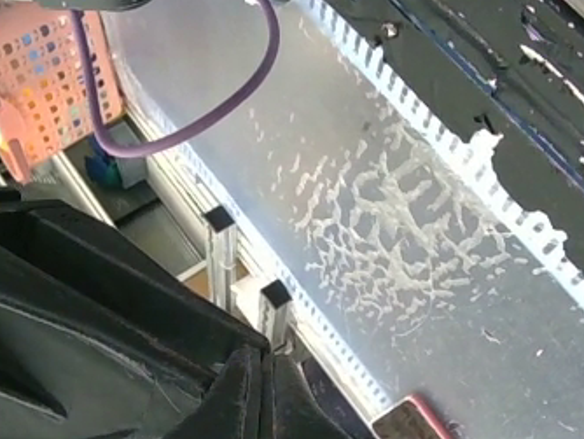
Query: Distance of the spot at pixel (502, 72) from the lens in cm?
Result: Around 33.9 centimetres.
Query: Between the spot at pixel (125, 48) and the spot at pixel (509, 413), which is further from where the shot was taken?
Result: I think the spot at pixel (125, 48).
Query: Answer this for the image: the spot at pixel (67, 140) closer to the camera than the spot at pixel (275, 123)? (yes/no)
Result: no
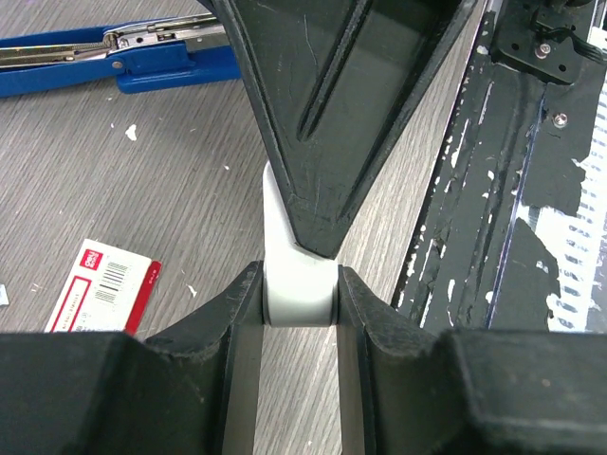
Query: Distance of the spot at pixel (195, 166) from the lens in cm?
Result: Around 23.4 centimetres.
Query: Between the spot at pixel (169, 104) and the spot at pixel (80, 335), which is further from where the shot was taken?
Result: I think the spot at pixel (169, 104).
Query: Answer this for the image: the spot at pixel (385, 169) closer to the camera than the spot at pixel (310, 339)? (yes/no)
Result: no
